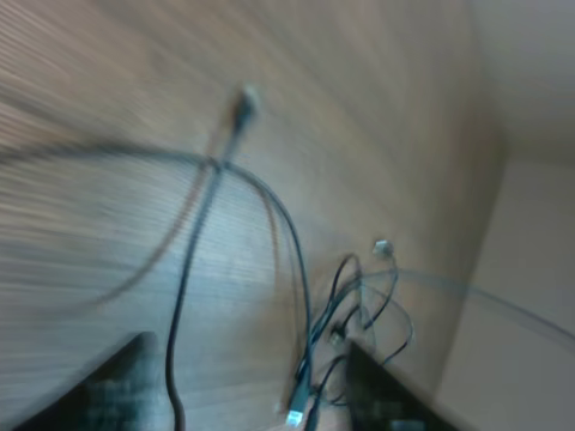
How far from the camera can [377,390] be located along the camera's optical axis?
68 mm

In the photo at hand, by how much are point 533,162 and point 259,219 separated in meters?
0.863

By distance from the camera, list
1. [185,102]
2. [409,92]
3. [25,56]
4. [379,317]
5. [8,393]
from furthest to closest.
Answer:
1. [379,317]
2. [409,92]
3. [185,102]
4. [8,393]
5. [25,56]

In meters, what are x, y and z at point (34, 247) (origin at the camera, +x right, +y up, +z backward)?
(-0.105, -0.013, -0.152)

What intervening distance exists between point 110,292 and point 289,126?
15.9 cm

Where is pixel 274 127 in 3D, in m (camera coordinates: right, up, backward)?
(-0.009, 0.058, -0.258)

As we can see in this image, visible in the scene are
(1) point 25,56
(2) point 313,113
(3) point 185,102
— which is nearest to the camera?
(1) point 25,56

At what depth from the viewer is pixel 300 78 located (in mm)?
269

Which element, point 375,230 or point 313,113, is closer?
point 313,113

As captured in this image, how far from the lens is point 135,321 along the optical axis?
0.201 meters

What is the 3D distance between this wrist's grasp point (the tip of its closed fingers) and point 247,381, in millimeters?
226

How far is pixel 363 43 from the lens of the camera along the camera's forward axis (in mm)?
326

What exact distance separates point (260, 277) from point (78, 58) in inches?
7.20

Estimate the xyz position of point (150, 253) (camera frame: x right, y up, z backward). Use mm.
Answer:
(-73, -20, -200)

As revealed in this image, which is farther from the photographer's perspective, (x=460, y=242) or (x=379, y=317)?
(x=460, y=242)

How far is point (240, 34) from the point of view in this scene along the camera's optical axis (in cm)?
21.7

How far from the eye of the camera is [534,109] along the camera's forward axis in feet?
2.292

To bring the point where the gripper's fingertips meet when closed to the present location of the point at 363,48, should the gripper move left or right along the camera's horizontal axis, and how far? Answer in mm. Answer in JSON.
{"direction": "right", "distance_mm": 72}

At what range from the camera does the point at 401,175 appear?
0.454 m

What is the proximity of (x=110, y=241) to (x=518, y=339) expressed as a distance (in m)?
0.938

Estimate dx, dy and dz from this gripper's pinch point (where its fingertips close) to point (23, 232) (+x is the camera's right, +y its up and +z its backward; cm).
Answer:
(-9.7, 2.7, -5.2)

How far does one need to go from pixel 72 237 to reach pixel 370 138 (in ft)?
0.930

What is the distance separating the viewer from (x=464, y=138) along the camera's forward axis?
622 millimetres

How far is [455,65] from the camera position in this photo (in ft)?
1.694

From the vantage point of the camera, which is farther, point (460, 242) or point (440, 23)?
point (460, 242)

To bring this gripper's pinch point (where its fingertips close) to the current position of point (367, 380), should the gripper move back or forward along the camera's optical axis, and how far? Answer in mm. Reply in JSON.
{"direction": "back", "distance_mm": 22}

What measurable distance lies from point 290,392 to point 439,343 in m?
0.555
